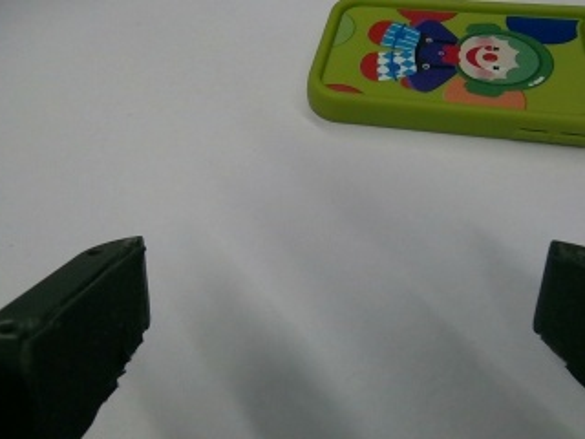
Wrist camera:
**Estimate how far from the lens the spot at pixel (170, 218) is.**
0.151 m

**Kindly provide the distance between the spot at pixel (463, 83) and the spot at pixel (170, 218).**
0.126 m

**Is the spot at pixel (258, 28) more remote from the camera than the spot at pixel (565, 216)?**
yes

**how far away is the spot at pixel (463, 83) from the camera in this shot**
0.156 m

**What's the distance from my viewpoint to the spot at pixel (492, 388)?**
0.107 m

